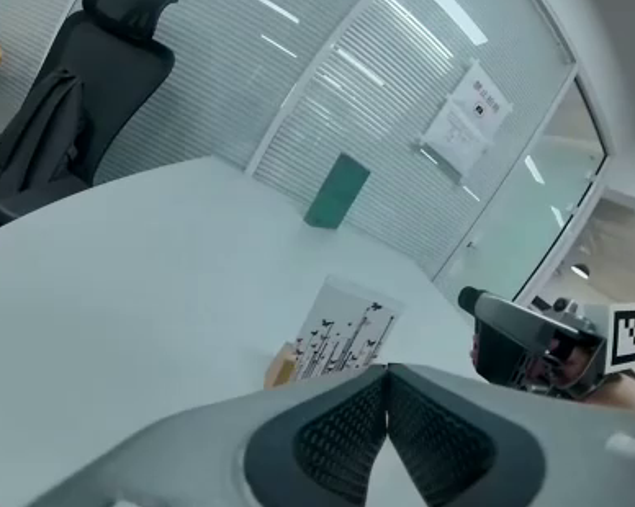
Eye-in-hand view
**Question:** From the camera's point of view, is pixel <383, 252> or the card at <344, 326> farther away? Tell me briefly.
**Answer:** That would be pixel <383, 252>.

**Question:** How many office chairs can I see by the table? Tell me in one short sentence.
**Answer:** There is one office chair.

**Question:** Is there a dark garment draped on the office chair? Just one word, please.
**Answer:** Yes

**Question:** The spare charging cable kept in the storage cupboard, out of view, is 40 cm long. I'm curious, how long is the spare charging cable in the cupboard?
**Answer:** 40 cm long

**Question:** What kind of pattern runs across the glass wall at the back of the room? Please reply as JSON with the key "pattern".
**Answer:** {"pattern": "thin horizontal stripes"}

